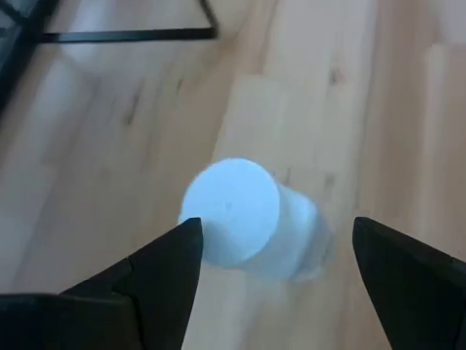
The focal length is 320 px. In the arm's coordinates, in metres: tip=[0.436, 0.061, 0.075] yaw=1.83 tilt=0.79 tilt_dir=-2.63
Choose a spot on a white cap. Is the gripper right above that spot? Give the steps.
White cap: at (244, 219)
Going straight down, the gripper lands at: (277, 233)
Error right in the picture ≈ -0.010 m
Error up in the picture ≈ 0.004 m
Picture right, in the arm's axes = (cos(yaw), sin(yaw)) = (cos(1.83), sin(1.83)) = (-0.256, 0.967)
Picture up, in the arm's axes = (-sin(yaw), cos(yaw)) = (-0.967, -0.256)
Move = error right * picture right + error up * picture up = -0.010 * (-0.256, 0.967) + 0.004 * (-0.967, -0.256) = (-0.001, -0.011) m
Target = tip + move = (0.436, 0.061) + (-0.001, -0.011) = (0.435, 0.050) m
Distance to move = sqrt((-0.001)^2 + (-0.011)^2) = 0.011 m
Lined up (within 0.02 m)? 0.011 < 0.02, so yes
